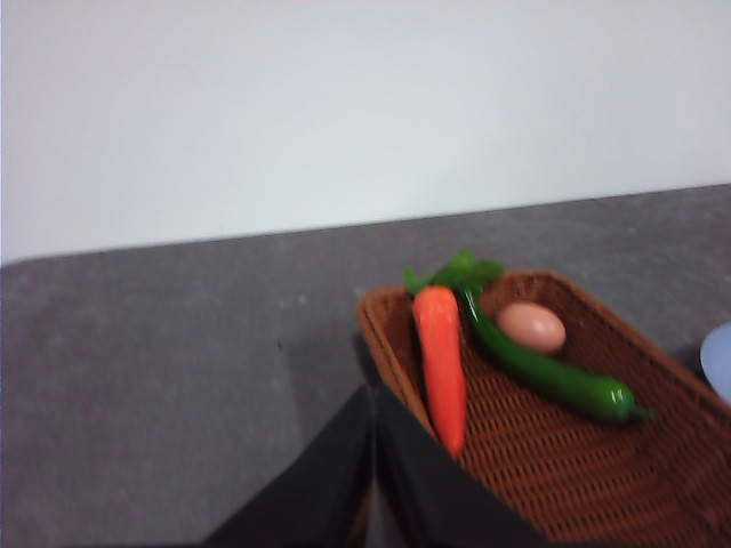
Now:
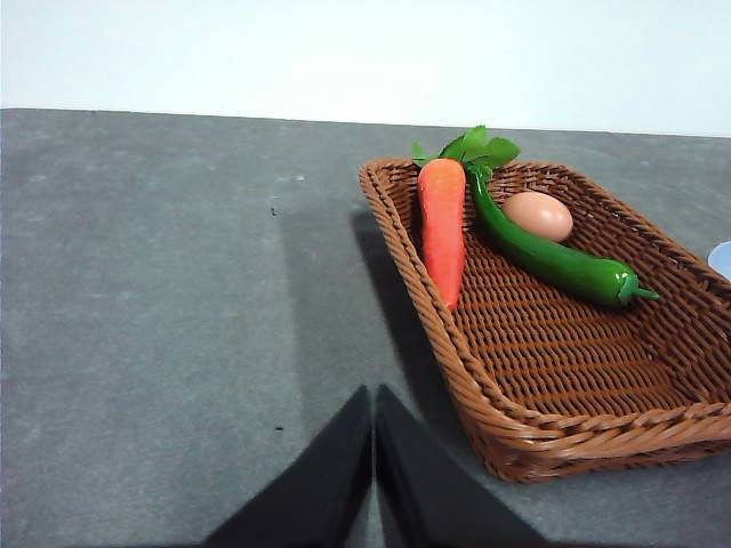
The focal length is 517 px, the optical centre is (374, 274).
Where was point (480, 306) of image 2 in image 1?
[486, 436]
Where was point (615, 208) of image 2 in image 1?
[602, 316]
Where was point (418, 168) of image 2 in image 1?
[411, 297]
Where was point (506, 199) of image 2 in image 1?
[499, 311]
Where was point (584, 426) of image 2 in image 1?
out of view
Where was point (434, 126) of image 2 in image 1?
[424, 217]
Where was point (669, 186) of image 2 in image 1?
[658, 256]
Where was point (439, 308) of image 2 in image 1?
hidden
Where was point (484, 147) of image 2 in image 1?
[471, 269]
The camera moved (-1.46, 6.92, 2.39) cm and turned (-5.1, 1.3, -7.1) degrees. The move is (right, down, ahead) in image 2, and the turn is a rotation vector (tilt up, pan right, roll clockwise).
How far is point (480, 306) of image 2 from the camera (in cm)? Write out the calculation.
In image 1: (486, 436)
Lens distortion: small
Without the rotation = (486, 436) rotated by (5.1, -1.3, 7.1) degrees = (454, 398)
Disparity in y = 398 - 306 = 92 px
Pixels from centre = 398 - 274 = 124 px
Depth = (focal length · move down - pixels from centre · move ahead) / disparity = (517 · 6.92 - 124 · 2.39) / 92 = (3577.64 - 296.36) / 92 = 3281.28 / 92 = 35.7 cm
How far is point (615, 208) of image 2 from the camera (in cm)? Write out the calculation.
In image 1: (602, 316)
Lens distortion: small
Without the rotation = (602, 316) rotated by (5.1, -1.3, 7.1) degrees = (583, 297)
Disparity in y = 297 - 208 = 89 px
Pixels from centre = 297 - 274 = 23 px
Depth = (focal length · move down - pixels from centre · move ahead) / disparity = (517 · 6.92 - 23 · 2.39) / 89 = (3577.64 - 54.97) / 89 = 3522.67 / 89 = 39.6 cm
